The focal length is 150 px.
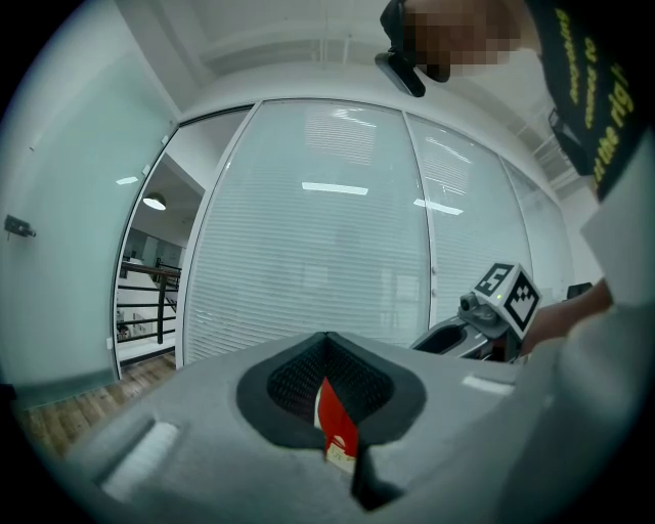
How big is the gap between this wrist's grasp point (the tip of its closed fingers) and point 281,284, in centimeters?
50.1

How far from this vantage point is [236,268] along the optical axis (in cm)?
57.9

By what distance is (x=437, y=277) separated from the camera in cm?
58.8

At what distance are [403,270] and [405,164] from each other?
1.897 feet

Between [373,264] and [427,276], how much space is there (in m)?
0.254

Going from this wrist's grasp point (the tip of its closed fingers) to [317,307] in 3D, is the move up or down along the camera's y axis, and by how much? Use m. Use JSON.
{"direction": "down", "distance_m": 0.131}

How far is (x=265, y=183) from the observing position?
65.4cm

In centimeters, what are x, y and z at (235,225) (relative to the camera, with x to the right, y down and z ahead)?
(-40.5, -14.5, 61.2)

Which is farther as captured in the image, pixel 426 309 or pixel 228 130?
pixel 228 130

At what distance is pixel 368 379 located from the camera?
5.6 cm

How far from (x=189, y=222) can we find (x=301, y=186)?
10.904 ft

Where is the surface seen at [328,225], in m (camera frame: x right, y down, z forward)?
(0.001, -0.136, 0.622)

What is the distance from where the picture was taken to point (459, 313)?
0.199 m

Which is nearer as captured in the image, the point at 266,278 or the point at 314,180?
the point at 266,278

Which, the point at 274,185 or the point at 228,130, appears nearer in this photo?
the point at 274,185

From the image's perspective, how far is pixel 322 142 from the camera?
2.323 ft

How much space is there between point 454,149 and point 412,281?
101.7 centimetres

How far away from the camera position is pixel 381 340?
54.3cm

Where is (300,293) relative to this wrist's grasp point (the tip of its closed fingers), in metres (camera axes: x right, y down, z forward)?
(-0.112, 0.078, 0.459)

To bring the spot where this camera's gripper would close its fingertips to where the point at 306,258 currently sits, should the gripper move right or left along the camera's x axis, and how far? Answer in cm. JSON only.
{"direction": "left", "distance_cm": 9.1}

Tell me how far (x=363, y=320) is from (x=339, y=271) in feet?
0.698

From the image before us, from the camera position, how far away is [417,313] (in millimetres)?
563

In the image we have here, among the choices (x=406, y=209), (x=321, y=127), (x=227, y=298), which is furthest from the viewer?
(x=321, y=127)

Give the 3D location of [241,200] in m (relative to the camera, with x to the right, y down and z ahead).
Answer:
(-0.403, -0.273, 0.635)

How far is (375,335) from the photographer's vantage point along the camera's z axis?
54.6cm

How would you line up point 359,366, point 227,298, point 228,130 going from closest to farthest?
point 359,366 → point 227,298 → point 228,130

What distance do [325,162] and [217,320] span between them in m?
0.875
